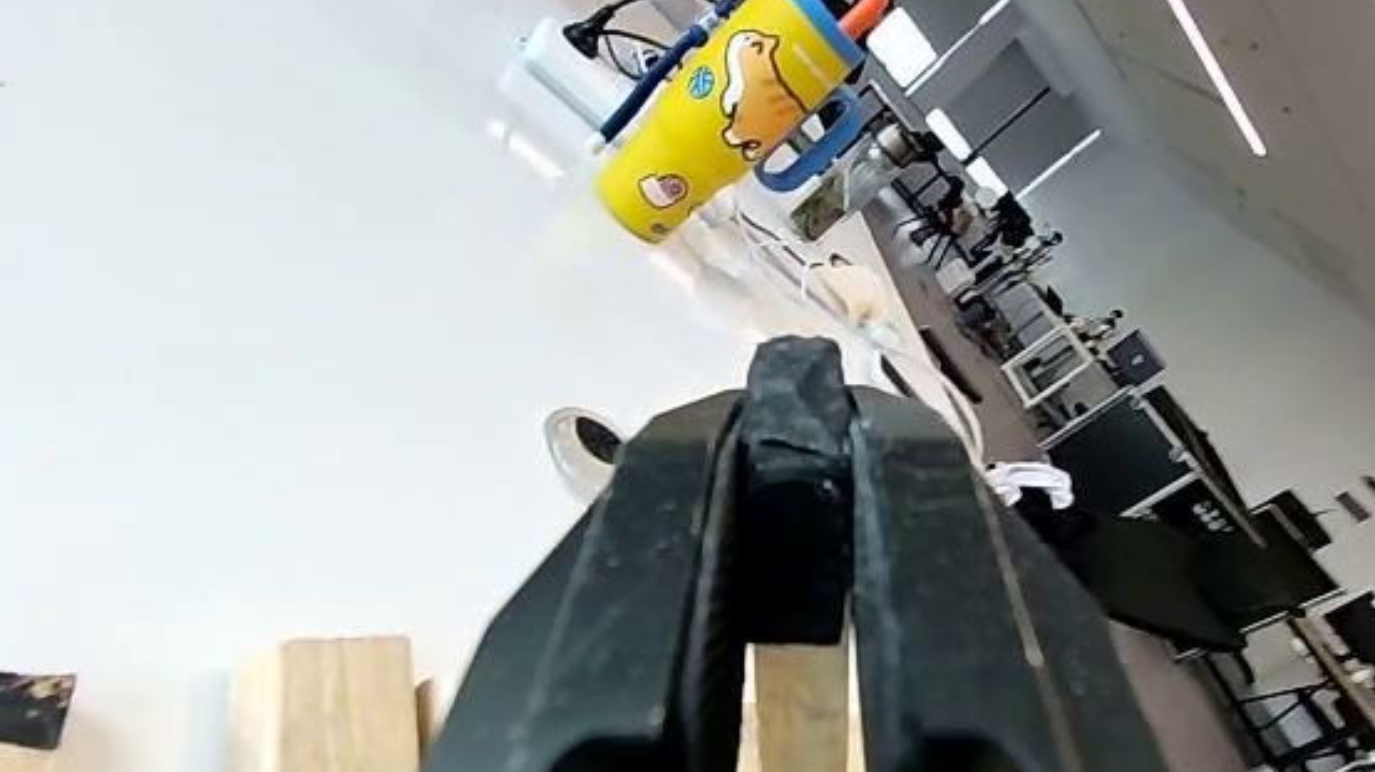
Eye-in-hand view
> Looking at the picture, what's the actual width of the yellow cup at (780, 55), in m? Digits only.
0.081
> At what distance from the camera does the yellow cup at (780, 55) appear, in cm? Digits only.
49.6
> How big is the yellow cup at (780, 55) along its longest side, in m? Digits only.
0.202
